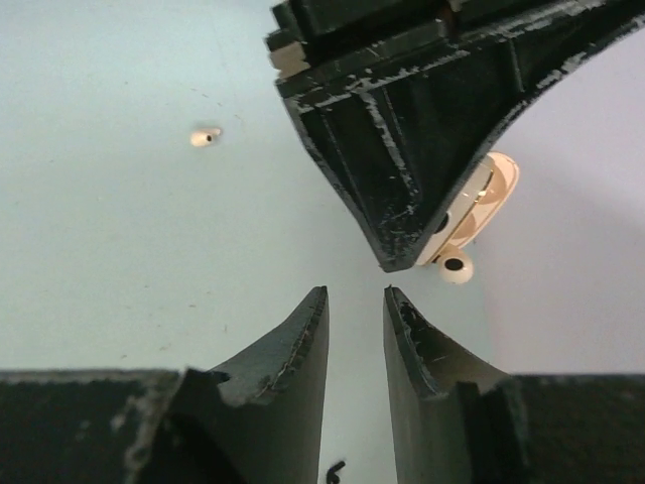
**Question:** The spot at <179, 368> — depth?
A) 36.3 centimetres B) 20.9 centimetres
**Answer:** A)

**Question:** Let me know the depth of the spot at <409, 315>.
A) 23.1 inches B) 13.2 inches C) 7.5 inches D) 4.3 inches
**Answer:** D)

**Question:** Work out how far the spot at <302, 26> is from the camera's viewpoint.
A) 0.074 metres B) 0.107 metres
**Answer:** B)

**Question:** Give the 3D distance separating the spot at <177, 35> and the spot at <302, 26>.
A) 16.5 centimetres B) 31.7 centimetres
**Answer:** B)

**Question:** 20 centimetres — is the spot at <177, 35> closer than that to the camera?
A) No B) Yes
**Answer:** A)

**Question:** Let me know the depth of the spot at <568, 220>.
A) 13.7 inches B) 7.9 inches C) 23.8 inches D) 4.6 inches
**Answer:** C)

